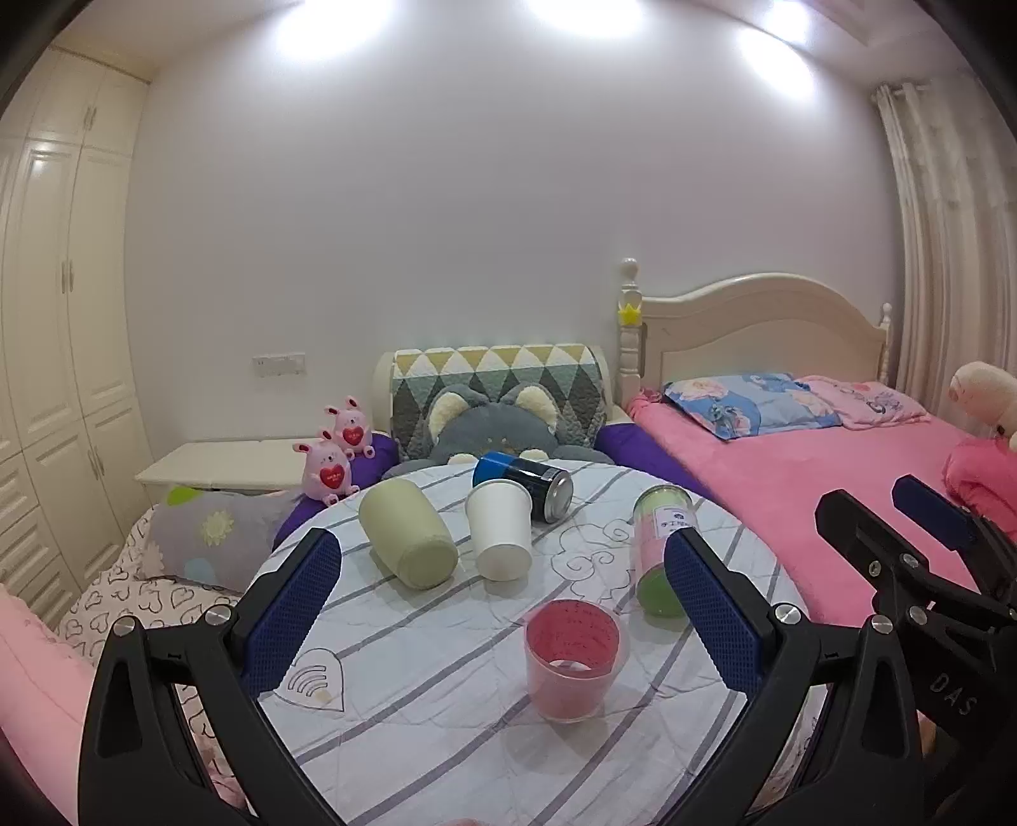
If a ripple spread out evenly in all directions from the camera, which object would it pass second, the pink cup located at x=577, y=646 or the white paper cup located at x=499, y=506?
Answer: the white paper cup
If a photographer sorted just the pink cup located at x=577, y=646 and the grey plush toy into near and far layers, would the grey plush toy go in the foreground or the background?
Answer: the background
